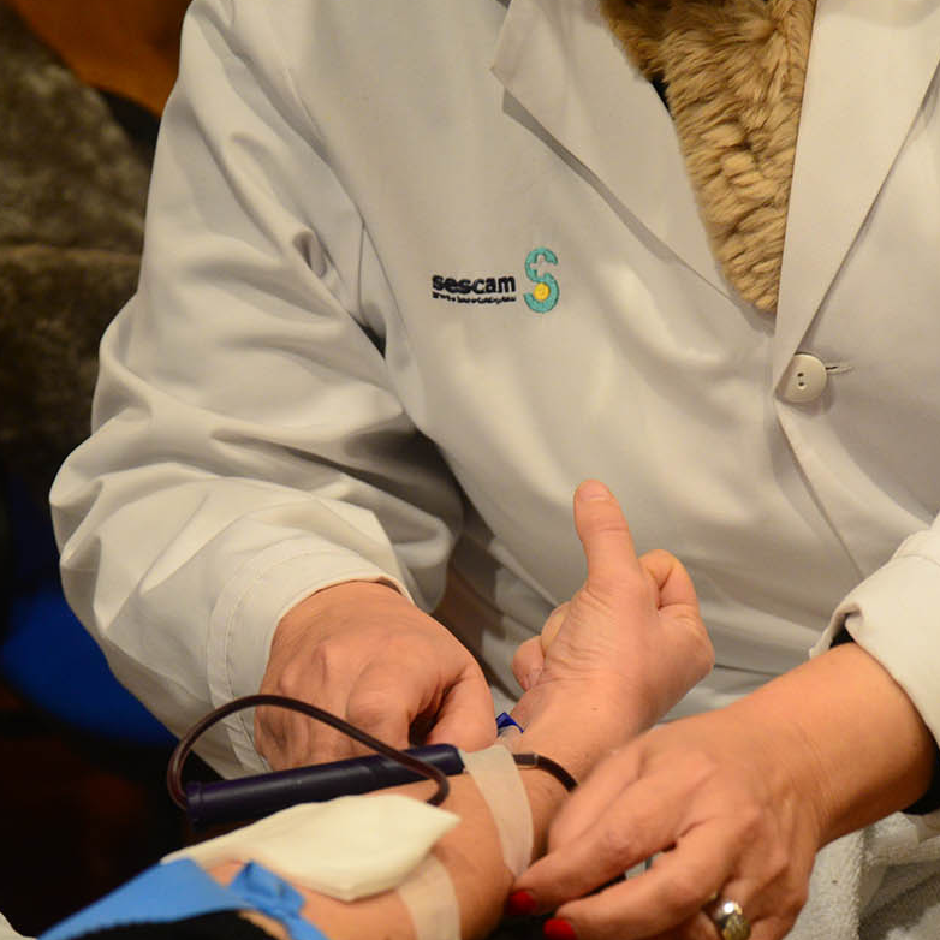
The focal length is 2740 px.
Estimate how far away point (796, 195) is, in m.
1.470
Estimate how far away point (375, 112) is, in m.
1.545
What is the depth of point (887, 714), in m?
1.307
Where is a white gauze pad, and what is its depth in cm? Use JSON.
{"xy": [335, 843], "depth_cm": 115.1}
